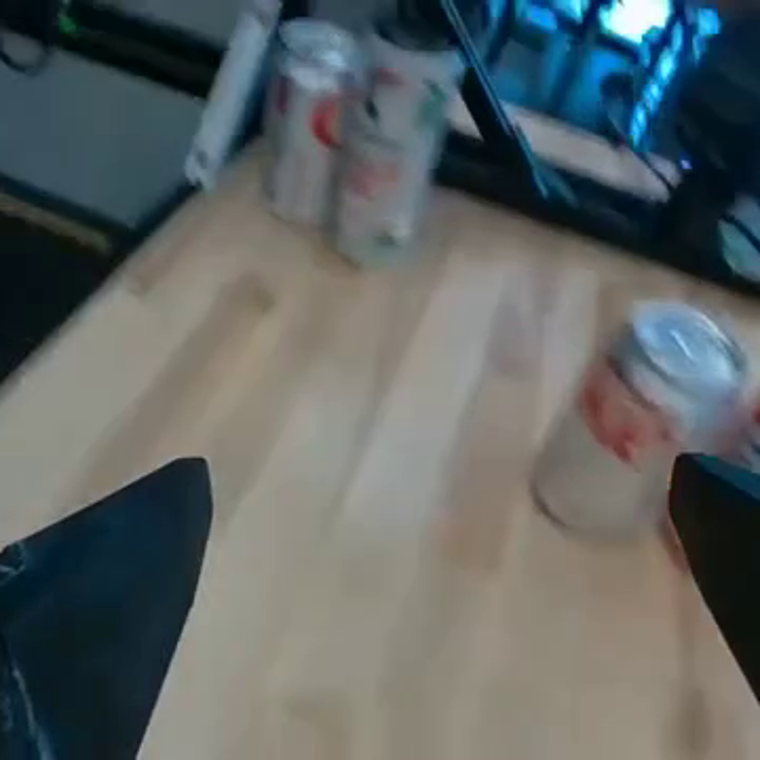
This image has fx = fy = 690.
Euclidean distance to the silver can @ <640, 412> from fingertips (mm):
218
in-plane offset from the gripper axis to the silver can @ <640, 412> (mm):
99 right; 66 down
